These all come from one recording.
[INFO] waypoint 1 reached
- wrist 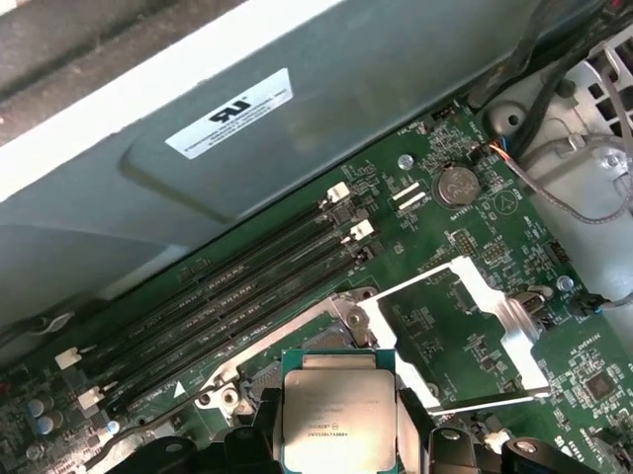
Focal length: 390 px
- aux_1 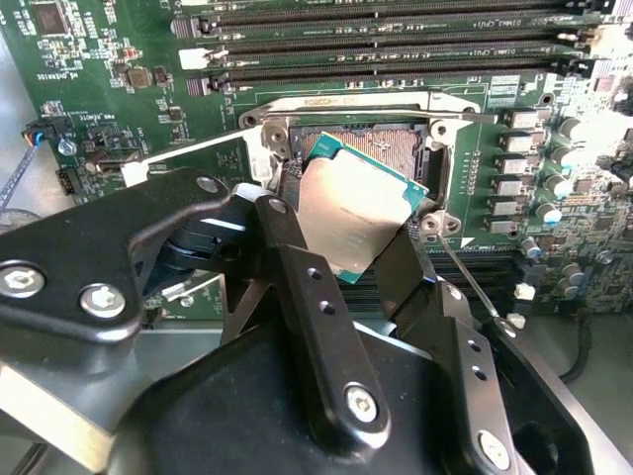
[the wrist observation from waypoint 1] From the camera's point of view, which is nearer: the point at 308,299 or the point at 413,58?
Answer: The point at 413,58.
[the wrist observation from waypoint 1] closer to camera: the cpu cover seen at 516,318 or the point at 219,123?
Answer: The point at 219,123.
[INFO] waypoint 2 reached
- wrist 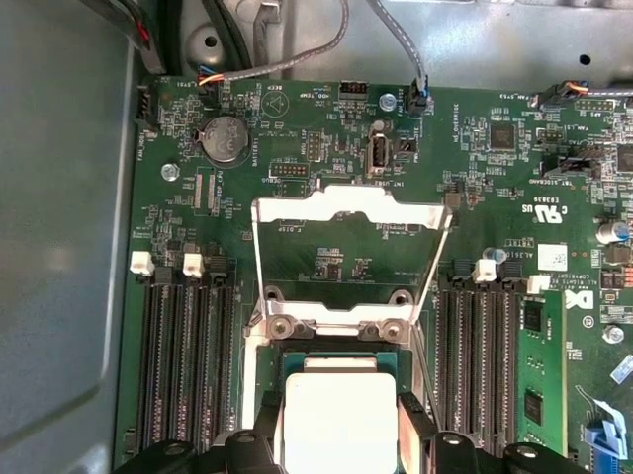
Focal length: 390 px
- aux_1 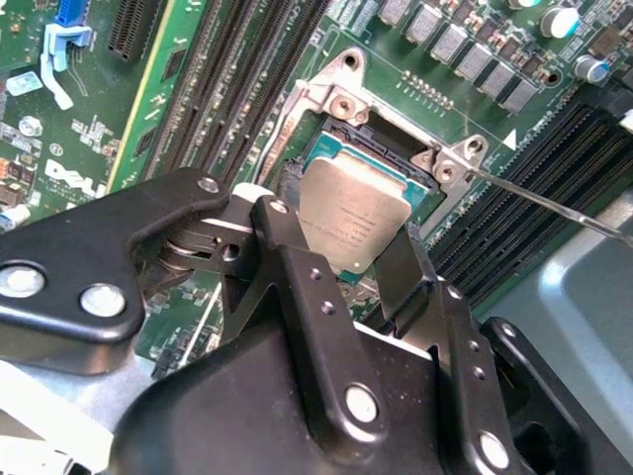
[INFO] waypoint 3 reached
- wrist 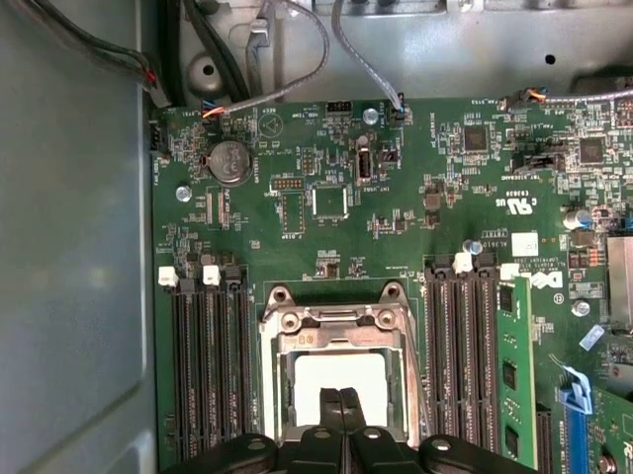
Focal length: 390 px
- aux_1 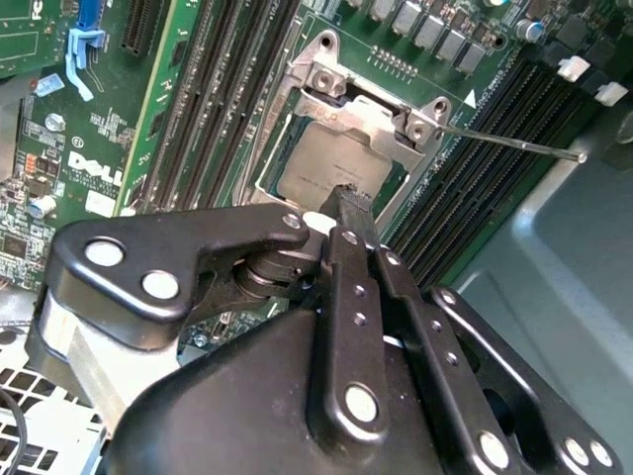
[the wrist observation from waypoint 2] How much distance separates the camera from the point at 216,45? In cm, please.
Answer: ~18.9 cm.
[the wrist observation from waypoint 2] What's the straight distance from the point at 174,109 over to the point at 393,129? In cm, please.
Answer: ~9.7 cm.
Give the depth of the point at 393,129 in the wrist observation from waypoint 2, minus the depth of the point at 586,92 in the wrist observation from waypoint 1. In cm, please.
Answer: -3.5 cm.
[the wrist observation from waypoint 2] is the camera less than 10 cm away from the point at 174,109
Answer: No.
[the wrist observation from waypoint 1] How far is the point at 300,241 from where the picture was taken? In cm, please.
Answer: ~19.0 cm.
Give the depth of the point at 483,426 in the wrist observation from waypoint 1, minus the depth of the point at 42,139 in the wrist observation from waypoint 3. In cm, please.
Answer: 5.0 cm.
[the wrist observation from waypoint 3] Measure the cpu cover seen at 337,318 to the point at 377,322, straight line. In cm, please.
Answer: ~1.9 cm.
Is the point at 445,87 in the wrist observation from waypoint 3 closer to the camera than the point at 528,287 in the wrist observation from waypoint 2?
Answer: No.
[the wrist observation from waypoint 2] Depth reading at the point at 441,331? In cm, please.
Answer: ~16.4 cm.
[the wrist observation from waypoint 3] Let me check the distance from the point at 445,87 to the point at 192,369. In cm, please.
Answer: ~19.7 cm.
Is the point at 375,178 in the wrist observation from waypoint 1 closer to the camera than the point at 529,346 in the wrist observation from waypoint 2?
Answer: No.
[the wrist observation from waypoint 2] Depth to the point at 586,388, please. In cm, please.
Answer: ~16.6 cm.
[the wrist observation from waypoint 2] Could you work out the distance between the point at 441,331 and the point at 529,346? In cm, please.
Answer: ~3.4 cm.
